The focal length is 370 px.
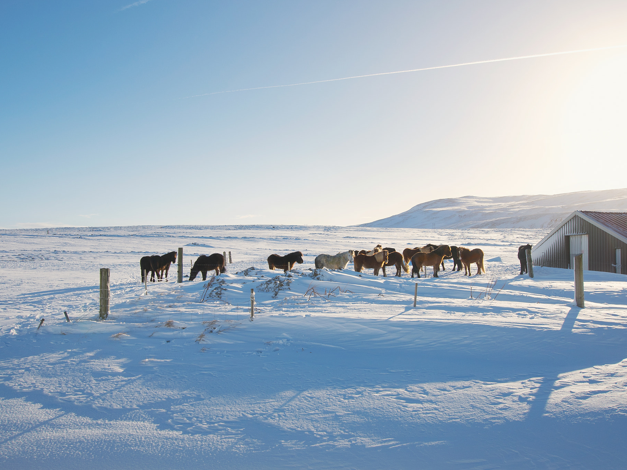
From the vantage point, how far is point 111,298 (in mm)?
11005

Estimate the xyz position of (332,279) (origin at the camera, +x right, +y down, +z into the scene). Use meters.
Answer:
(0.68, 1.65, 13.77)

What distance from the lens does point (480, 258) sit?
65.8 feet

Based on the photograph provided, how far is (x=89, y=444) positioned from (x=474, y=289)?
12.1 meters

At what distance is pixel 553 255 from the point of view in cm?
2131

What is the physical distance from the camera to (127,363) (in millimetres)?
5475

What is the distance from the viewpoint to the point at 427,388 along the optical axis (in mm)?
4586

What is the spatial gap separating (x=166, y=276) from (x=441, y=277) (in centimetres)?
1357

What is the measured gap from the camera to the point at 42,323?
24.1 ft

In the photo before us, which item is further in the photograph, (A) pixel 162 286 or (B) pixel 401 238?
(B) pixel 401 238

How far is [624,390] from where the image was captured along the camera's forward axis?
437 centimetres

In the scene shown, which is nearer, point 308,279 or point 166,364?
point 166,364

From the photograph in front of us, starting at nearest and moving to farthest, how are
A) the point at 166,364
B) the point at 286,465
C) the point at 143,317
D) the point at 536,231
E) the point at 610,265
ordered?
the point at 286,465, the point at 166,364, the point at 143,317, the point at 610,265, the point at 536,231

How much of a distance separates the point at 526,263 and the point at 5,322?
815 inches

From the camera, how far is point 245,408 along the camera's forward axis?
4134mm

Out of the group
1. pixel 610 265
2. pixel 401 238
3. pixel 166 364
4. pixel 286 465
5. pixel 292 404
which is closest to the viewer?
pixel 286 465

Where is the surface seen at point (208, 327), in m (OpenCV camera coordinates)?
(-2.00, 1.77, 7.06)

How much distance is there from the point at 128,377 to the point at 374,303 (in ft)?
21.4

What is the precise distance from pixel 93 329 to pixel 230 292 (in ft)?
14.1

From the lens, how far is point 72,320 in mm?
7775

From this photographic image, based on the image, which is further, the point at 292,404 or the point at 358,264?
the point at 358,264

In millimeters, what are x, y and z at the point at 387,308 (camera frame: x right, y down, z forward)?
(1788, 1805, 9117)

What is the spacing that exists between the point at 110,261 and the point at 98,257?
11.3 ft
